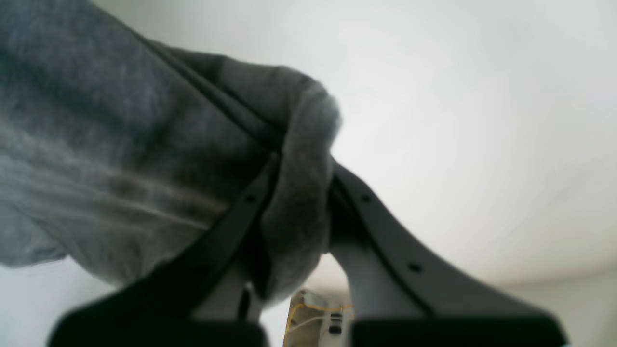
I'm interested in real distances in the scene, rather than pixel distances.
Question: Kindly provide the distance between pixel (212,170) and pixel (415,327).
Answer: My estimate is 10.4 centimetres.

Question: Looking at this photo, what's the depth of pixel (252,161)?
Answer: About 11.9 centimetres from the camera.

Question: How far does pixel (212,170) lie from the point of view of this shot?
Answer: Somewhere near 11.9 centimetres.

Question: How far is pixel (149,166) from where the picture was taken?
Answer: Looks like 12.0 centimetres.

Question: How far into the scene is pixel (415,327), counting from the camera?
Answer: Somewhere near 3.7 centimetres.

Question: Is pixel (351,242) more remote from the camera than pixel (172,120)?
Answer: no

